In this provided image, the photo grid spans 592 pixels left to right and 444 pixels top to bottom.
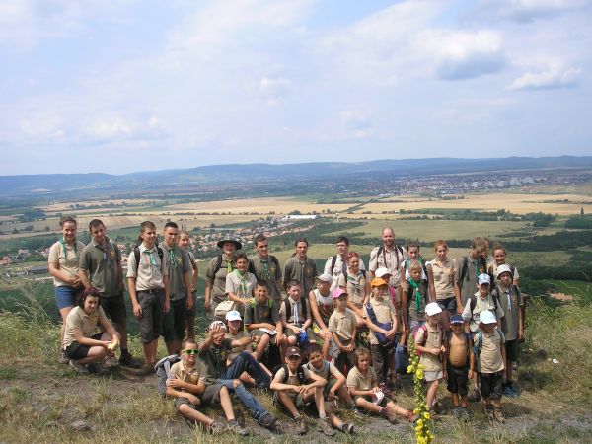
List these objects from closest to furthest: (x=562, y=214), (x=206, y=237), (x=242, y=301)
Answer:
(x=242, y=301) < (x=206, y=237) < (x=562, y=214)

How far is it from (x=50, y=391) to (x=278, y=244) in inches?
877

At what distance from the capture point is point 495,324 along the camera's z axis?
6152 millimetres

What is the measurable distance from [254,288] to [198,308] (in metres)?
5.20

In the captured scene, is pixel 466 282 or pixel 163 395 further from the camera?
pixel 466 282

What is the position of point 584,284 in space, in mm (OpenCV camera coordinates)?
(7898, 1715, 14188)

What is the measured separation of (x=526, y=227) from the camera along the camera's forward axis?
39.4m

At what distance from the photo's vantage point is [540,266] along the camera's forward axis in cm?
2073

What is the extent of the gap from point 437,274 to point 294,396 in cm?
259

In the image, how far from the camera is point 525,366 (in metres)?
7.54

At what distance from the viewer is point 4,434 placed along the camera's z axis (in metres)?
5.00

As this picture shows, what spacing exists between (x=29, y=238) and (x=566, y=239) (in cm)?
3883

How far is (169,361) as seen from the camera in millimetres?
5801

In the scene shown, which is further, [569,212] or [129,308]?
[569,212]

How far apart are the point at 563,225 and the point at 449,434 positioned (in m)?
38.6

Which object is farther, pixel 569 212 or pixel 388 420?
pixel 569 212

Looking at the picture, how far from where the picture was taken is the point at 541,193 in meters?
74.2

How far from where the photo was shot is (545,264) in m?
21.7

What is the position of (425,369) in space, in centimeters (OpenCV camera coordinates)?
(154, 175, 614)

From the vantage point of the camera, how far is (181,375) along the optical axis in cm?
570

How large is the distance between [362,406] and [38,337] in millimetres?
4761

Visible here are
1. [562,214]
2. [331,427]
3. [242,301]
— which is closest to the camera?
[331,427]

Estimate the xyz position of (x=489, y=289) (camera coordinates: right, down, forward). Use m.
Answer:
(2.38, 0.83, 6.36)
